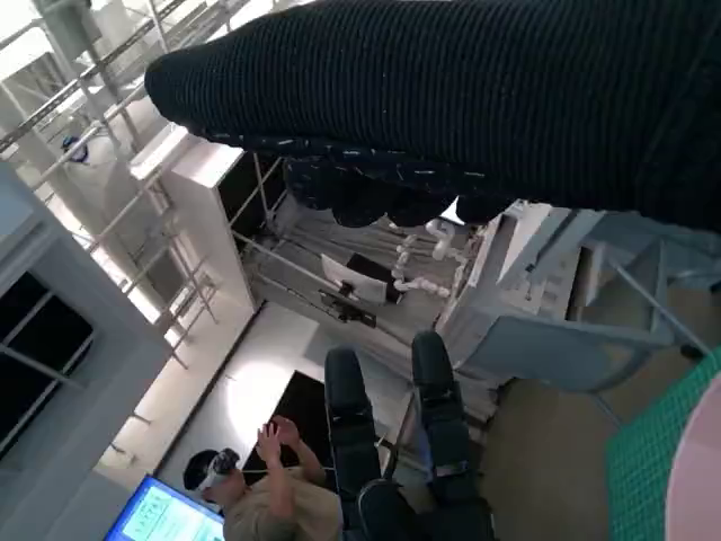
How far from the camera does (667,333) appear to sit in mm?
1087

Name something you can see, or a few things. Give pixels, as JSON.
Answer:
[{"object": "glove", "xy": [473, 102]}, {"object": "person", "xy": [265, 496]}]

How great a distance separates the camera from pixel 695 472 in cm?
26.9
